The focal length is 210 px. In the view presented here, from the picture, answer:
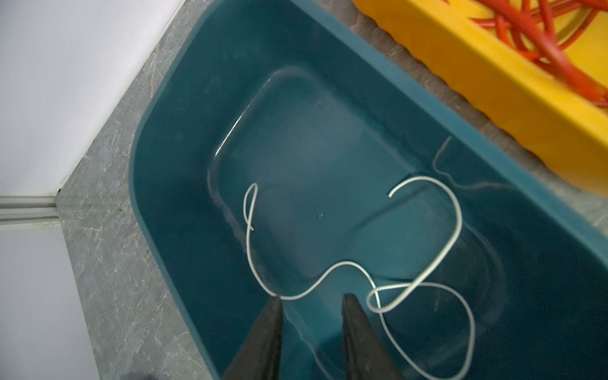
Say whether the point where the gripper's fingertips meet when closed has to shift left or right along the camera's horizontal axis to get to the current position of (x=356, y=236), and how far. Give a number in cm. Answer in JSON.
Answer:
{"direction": "right", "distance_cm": 3.5}

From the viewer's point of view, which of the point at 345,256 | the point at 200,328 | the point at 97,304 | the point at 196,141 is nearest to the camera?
the point at 200,328

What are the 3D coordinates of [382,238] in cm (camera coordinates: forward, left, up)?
(14.4, -5.0, -3.2)

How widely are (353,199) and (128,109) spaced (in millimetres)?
308

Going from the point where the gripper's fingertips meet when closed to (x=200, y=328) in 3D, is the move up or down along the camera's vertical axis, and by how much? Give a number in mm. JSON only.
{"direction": "down", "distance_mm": 26}

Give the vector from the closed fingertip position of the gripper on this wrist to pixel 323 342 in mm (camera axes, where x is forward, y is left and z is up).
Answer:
(61, -12, -55)

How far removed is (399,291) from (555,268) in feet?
0.25

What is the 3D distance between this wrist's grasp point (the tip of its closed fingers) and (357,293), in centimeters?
6.8

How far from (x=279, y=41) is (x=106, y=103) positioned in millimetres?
310

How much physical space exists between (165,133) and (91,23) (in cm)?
20.5

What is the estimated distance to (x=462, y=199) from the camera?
116 mm

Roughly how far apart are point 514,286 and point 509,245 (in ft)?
0.07

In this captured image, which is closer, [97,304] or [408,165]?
[408,165]

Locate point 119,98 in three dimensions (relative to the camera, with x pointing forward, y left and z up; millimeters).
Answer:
(294, 259, 114)

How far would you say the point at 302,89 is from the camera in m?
0.17

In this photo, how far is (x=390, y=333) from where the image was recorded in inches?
5.46

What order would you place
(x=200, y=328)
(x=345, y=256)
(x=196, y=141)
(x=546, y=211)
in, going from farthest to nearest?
1. (x=196, y=141)
2. (x=345, y=256)
3. (x=200, y=328)
4. (x=546, y=211)

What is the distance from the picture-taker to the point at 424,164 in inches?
5.04

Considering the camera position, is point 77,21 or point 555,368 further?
point 77,21

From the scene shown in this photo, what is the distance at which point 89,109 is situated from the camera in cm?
30.2

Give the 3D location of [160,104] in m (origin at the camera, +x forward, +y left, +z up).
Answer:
(0.147, 0.102, 0.053)

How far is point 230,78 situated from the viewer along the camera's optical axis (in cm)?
16.3

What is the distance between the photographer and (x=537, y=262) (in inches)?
3.59

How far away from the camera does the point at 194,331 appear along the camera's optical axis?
12.3cm

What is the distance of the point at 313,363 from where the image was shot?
15.0cm

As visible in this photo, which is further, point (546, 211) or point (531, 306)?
point (531, 306)

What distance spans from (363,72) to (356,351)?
10.6 cm
